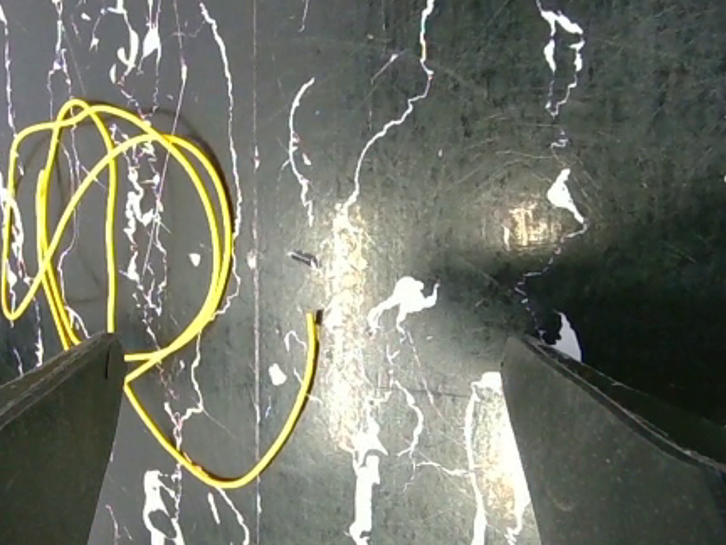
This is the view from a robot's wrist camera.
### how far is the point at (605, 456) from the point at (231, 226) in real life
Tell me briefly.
Roughly 14 centimetres in a straight line.

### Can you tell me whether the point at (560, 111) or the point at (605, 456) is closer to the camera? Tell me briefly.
The point at (605, 456), I think.

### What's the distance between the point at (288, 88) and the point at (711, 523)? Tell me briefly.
Roughly 15 centimetres in a straight line.

